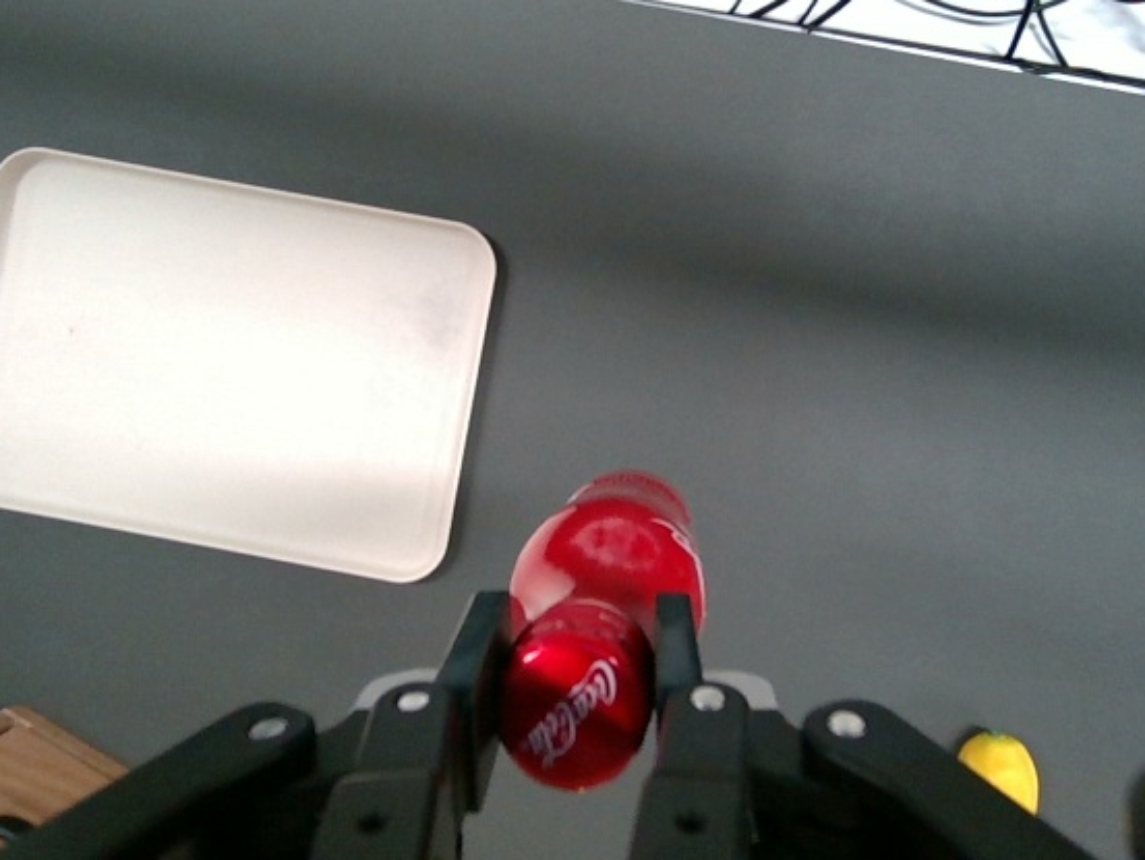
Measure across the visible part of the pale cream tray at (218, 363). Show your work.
Physical span ≈ 26.9 cm
Edge pixels: (187, 542), (250, 187)
Apparent span = √((250 - 187)² + (542 - 187)²) = 361 px
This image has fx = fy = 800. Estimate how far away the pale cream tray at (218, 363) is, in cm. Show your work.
Distance = focal length · physical span / apparent span = 800 · 26.9 / 361 = 59.6 cm
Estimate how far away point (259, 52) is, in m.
0.588
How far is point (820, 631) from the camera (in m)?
0.590
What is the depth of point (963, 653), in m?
0.589
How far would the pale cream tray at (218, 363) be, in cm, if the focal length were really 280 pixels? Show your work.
Distance = focal length · physical span / apparent span = 280 · 26.9 / 361 = 20.9 cm
